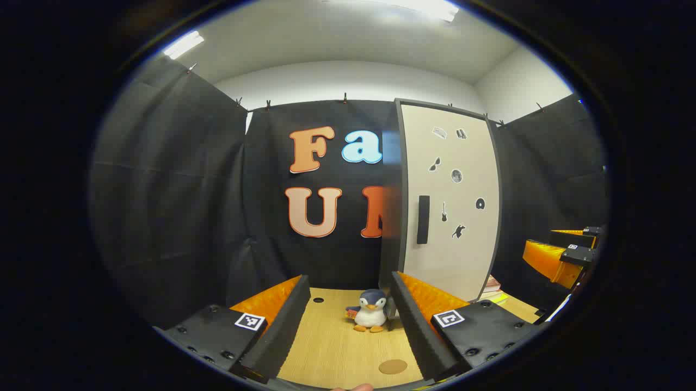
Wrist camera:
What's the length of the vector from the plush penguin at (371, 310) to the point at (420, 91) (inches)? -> 64.8 in.
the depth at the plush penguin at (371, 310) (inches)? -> 20.3 in.
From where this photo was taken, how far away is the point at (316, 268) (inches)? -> 38.6 in.
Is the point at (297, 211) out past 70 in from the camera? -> No.
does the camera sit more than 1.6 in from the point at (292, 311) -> Yes.
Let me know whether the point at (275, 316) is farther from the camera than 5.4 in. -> No.
